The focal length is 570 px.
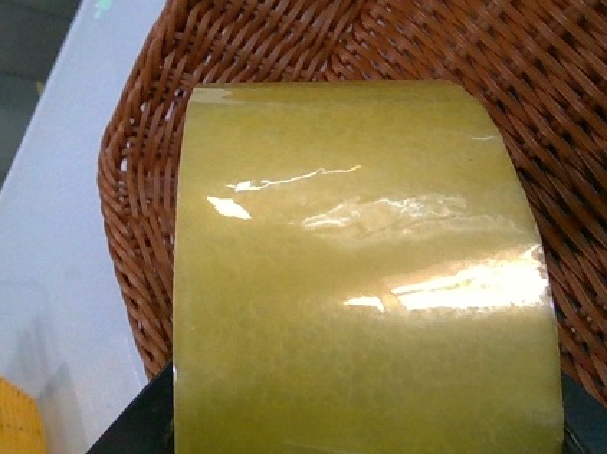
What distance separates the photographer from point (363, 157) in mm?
82

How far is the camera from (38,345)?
480 millimetres

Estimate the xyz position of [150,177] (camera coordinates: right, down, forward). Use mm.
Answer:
(-66, -21, 247)

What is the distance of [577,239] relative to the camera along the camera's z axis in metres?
0.154

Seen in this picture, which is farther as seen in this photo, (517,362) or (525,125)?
(525,125)

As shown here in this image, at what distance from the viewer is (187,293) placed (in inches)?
2.78

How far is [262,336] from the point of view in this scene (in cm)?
7.0

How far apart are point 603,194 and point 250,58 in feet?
0.446

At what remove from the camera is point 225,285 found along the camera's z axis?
0.071 metres

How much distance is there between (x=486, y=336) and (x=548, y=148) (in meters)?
0.110

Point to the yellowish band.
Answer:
(361, 322)

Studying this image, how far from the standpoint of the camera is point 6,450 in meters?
0.402

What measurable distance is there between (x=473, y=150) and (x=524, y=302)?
24 mm

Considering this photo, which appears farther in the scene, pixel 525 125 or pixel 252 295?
pixel 525 125

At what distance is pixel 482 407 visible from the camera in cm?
7.0

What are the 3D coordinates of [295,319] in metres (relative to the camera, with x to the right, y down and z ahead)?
(-0.001, 0.011, 0.071)

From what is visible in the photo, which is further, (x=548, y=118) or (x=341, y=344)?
(x=548, y=118)

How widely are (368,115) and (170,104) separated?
6.49 inches
